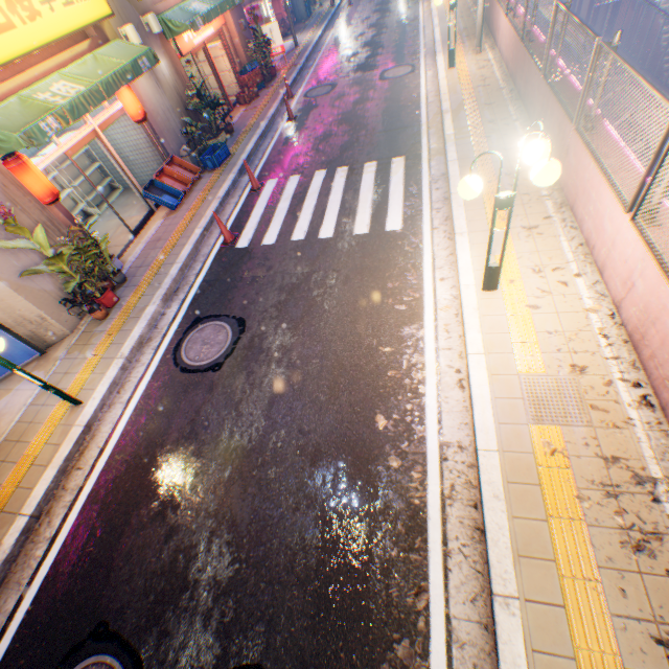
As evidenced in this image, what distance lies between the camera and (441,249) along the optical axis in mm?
6516

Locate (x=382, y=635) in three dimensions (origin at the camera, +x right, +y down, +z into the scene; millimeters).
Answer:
(479, 3025, 3367)

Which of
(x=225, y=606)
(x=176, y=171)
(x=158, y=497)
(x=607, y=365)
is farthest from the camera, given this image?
(x=176, y=171)

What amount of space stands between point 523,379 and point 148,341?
684 cm

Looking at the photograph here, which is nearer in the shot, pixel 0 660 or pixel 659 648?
pixel 659 648

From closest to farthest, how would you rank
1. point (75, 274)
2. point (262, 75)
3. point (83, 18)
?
1. point (75, 274)
2. point (83, 18)
3. point (262, 75)

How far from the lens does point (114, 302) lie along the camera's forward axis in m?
7.65

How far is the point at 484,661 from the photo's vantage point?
10.1 ft

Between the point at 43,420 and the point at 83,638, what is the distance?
3667mm

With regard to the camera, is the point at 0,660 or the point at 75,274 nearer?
the point at 0,660

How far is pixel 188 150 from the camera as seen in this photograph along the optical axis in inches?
433

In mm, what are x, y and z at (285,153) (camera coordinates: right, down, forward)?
(-1612, -6015, 11094)

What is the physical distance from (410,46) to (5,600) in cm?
2084

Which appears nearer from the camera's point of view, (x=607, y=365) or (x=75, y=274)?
(x=607, y=365)

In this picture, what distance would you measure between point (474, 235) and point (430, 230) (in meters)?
1.00

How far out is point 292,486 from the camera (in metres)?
4.47

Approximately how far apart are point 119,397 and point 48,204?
4525mm

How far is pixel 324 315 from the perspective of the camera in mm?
6223

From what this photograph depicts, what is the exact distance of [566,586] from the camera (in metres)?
3.10

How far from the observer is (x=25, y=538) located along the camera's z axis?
4.84 m

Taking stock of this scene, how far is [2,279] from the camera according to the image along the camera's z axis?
6.22m

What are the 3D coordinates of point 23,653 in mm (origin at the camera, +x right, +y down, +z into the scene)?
(-3751, 3852, 4035)

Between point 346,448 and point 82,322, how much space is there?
22.6 feet
